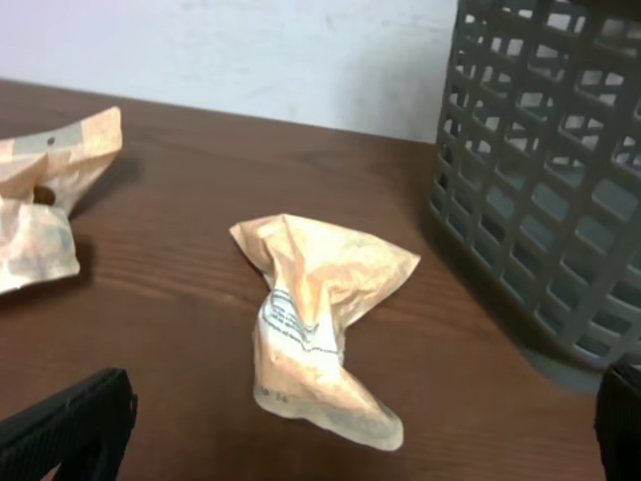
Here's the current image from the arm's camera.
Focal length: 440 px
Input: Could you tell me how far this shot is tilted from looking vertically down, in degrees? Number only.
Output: 53
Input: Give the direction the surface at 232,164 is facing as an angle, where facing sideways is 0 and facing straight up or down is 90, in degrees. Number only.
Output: 90
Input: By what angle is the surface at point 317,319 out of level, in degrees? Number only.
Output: 7
